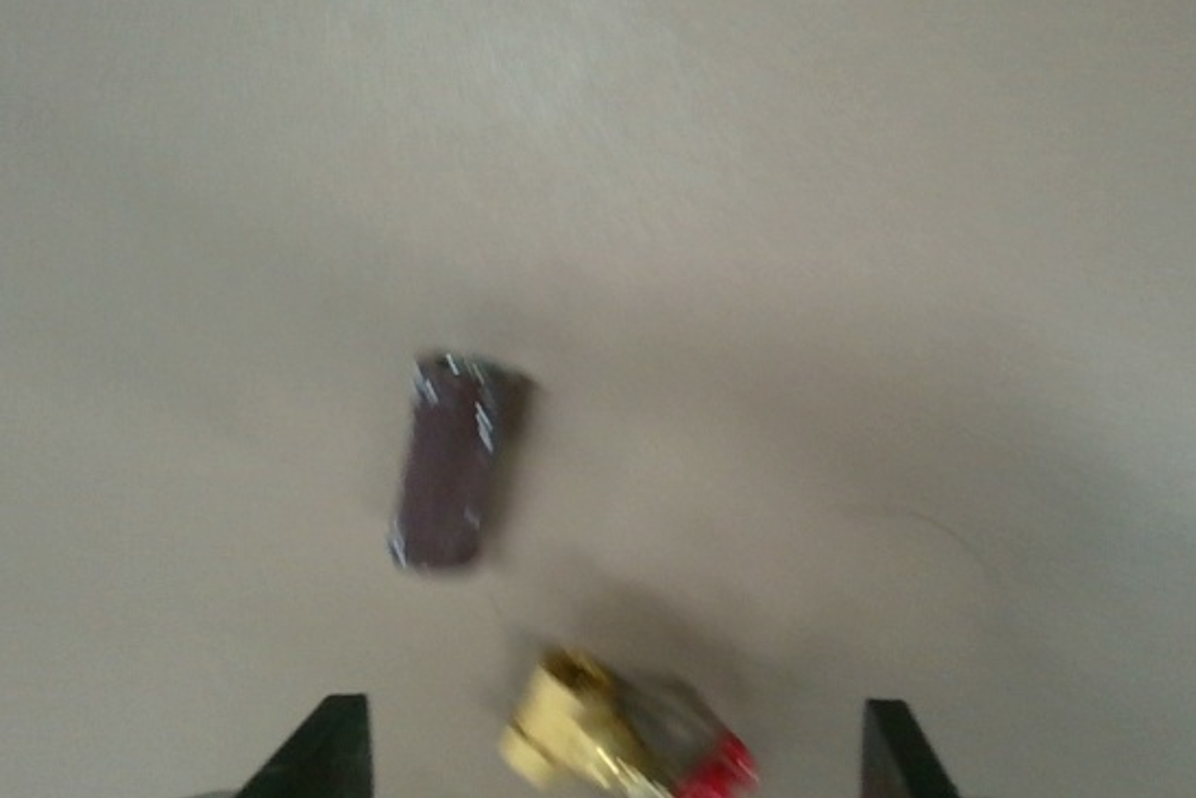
Measured along its longest side, the glossy dark cylindrical capacitor is about 6 centimeters.
